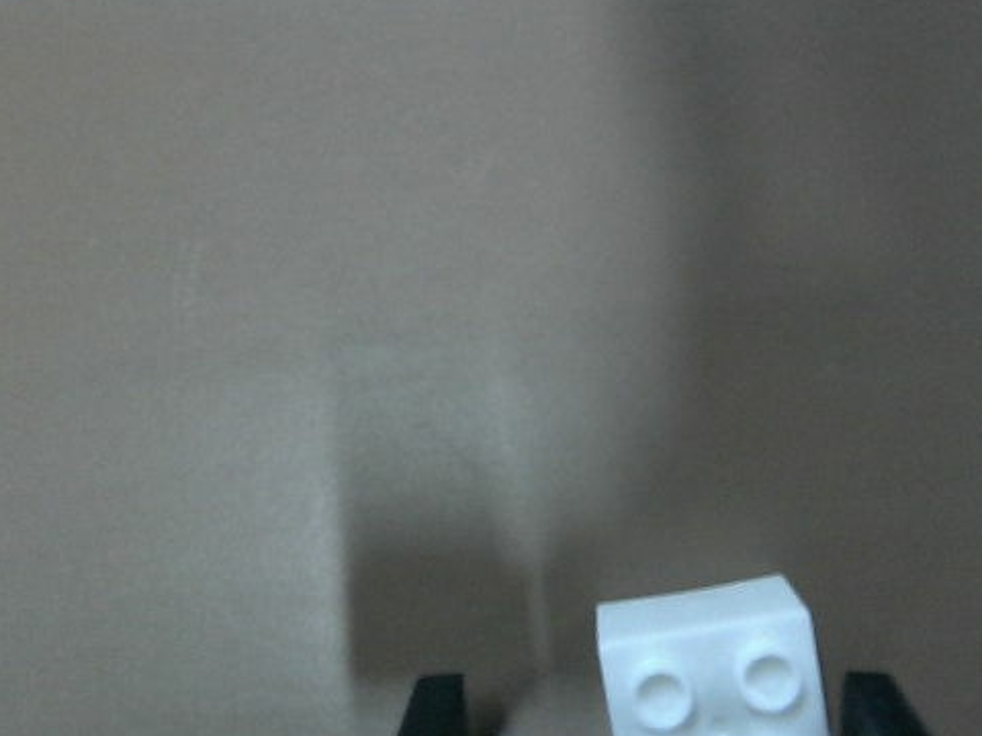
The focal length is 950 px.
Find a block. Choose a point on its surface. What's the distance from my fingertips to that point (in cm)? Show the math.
Where the fingertips would meet: pixel (661, 708), depth ≈ 16.0 cm
Block: pixel (712, 667), depth ≈ 14.9 cm
Ahead = object depth − fingertip depth = 14.9 − 16.0 = -1.1 cm
Right of the fingertips ≈ 0.7 cm
Down from the fingertips ≈ -1.1 cm
Total distance = √(ahead² + right² + down²) = √((-1.1)² + 0.7² + (-1.1)²) = 1.7 cm
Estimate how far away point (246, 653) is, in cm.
17.1
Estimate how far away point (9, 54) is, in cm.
16.3
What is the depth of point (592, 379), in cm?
16.6
